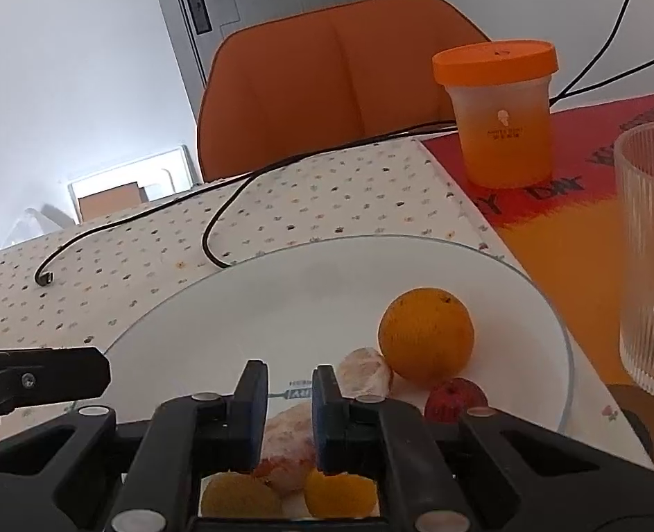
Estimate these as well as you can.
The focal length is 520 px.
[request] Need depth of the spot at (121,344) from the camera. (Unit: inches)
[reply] That's 9.5 in.
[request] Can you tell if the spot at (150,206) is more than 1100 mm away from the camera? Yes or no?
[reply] No.
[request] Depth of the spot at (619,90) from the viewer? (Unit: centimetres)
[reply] That's 82.2 cm.
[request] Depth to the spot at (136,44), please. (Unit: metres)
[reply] Approximately 1.560 m.
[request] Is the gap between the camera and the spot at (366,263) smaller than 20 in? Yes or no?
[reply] Yes.
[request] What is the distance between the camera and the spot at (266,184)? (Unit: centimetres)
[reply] About 52.5 cm.
